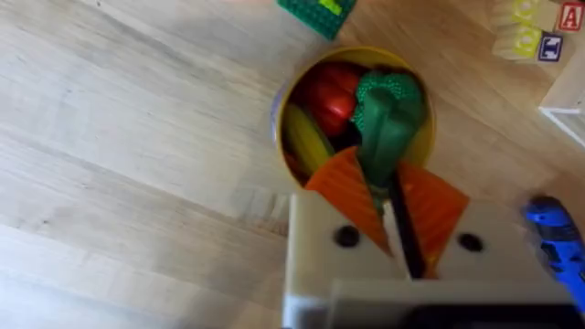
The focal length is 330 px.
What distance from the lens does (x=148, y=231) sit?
1.163 ft

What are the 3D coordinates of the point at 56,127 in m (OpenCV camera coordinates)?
(-0.227, -0.039, 0.324)

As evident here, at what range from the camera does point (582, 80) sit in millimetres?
413

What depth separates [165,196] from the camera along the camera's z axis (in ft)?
1.158

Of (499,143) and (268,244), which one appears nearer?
(268,244)

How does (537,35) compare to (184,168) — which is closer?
(184,168)

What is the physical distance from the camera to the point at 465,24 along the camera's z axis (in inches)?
15.55

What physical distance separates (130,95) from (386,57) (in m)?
0.249

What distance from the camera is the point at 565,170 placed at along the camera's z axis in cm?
45.2

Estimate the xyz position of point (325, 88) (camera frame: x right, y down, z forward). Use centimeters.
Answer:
(3.4, -7.5, 31.3)

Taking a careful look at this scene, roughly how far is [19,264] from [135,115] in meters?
0.190

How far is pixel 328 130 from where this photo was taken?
0.323 meters

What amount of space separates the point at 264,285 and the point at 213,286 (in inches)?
2.30

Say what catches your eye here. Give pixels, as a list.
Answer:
- slim dark-green bumpy toy vegetable [386,123]

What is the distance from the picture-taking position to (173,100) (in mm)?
341

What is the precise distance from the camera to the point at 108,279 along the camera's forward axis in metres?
0.354

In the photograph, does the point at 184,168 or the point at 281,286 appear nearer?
the point at 184,168

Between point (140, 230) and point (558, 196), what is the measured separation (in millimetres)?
537
